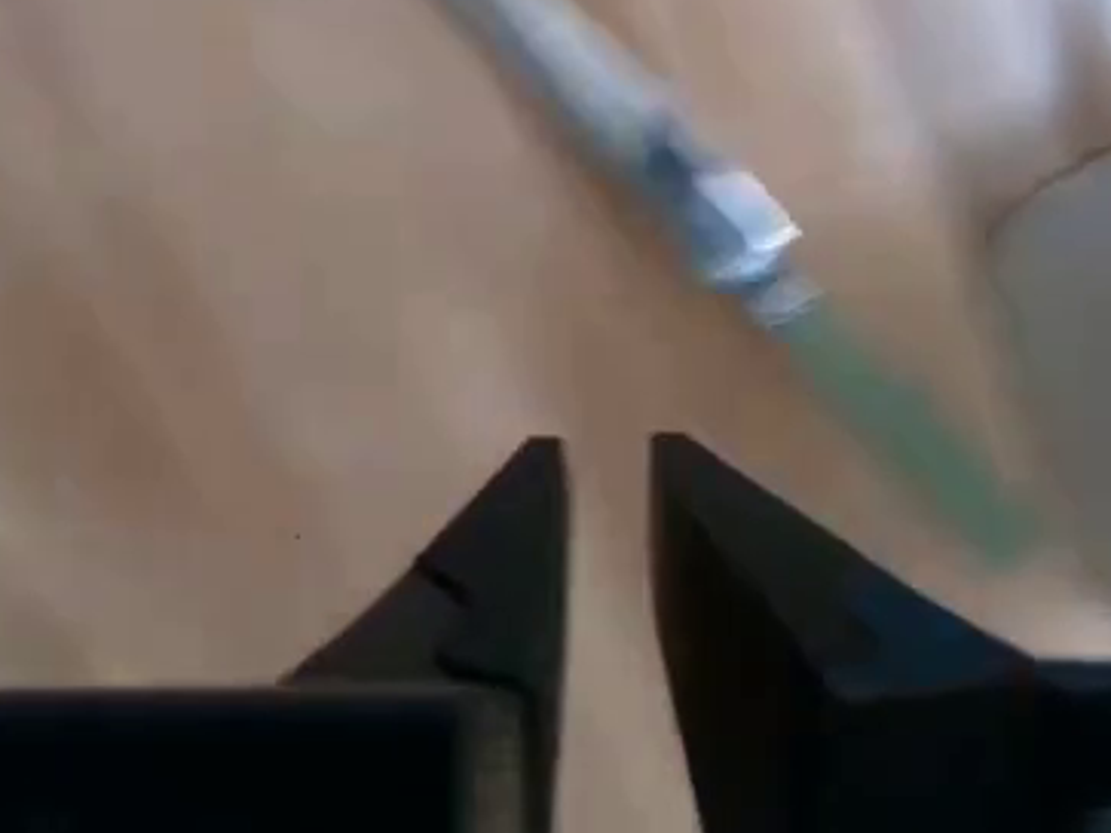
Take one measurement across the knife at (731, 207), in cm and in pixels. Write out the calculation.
Real size ≈ 2.6 cm
Opposite edges: (683, 253), (759, 182)
Apparent size = √((759 - 683)² + (253 - 182)²) = 104 px
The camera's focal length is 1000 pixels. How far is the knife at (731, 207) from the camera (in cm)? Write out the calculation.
Depth = focal length × real size / apparent size = 1000 × 2.6 / 104 = 25.0 cm
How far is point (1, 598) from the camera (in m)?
0.188
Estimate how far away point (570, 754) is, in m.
0.229
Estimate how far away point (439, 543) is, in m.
0.078
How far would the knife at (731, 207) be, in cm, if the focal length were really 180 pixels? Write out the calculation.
Depth = focal length × real size / apparent size = 180 × 2.6 / 104 = 4.5 cm
